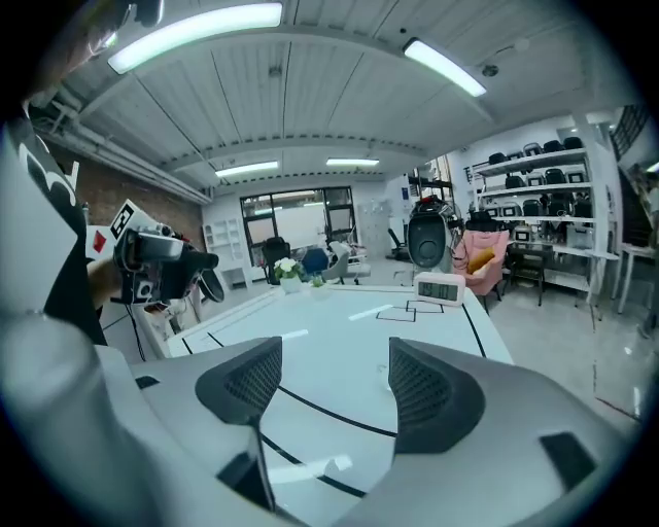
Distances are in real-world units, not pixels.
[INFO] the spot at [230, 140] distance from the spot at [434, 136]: 3.95 m.
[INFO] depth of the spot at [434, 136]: 2.39 m.
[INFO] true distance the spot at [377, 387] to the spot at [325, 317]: 0.25 m.
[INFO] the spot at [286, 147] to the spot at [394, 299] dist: 3.02 m.
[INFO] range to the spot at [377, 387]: 0.19 m.
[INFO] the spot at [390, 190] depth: 4.98 m.
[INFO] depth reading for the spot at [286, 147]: 2.34 m.
